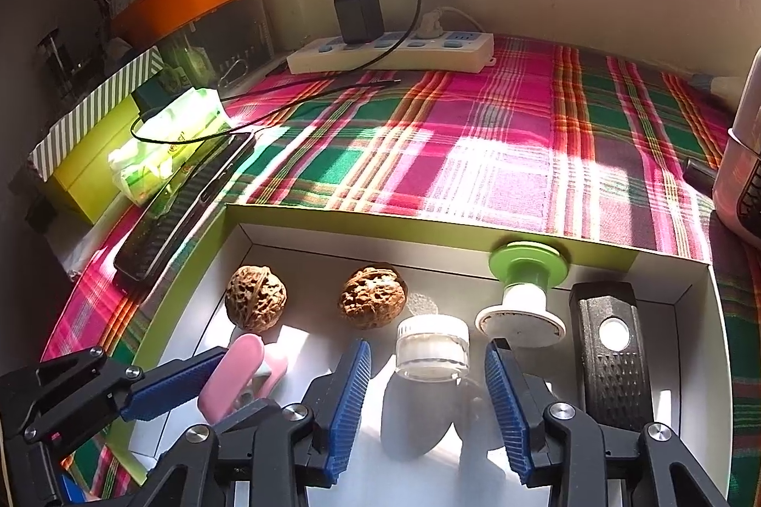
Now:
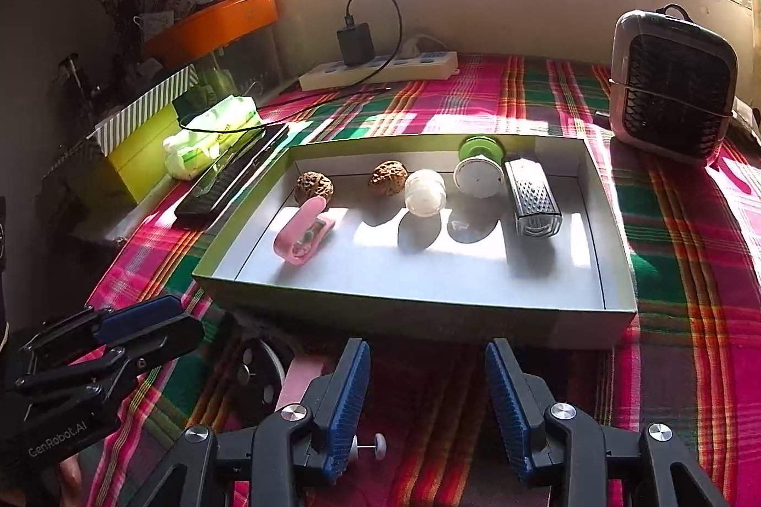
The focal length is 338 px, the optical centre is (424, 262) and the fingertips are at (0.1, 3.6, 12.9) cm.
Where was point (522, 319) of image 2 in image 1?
out of view
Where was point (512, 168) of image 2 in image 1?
[590, 325]
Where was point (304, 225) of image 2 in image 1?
[235, 386]
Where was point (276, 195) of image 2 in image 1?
[211, 284]
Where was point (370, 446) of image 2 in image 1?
out of view
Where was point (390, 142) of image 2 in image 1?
[381, 222]
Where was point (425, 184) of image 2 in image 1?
[433, 345]
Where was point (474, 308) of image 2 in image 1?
out of view
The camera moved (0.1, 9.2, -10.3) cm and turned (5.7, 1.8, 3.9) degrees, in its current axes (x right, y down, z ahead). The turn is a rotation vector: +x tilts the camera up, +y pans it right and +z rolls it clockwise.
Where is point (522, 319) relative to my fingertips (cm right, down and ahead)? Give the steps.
Match in image 1: out of view, so can't triangulate
Depth by eye ≈ 13.8 cm
Right of the camera ≈ 4.2 cm
Down from the camera ≈ 2.4 cm
From the fingertips = (right, down, depth) − fingertips = (4.2, 2.4, 13.8) − (0.1, 3.6, 12.9) = (4.1, -1.2, 0.9) cm
Between the fingers? maybe
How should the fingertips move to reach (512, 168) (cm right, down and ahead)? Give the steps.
Match in image 1: (590, 325)
Lens distortion: noticeable, but triangulation still works here
Corrected for the turn = (590, 325) rotated by (-5.7, -1.8, -3.9) degrees = (586, 348)
Disparity in y = 348 − 168 = 180 px
Pixels from centre = 348 − 262 = 86 px
Depth = (focal length × move down − pixels from centre × move ahead) ÷ disparity = (338 × 9.2 − 86 × (-10.3)) ÷ 180 = (3109.6 − (-885.8)) ÷ 180 = 3995.4 ÷ 180 = 22.2 cm
Right of the camera ≈ 6.1 cm
Down from the camera ≈ -6.5 cm
From the fingertips = (right, down, depth) − fingertips = (6.1, -6.5, 22.2) − (0.1, 3.6, 12.9) = (6.0, -10.1, 9.3) cm
Between the fingers? no
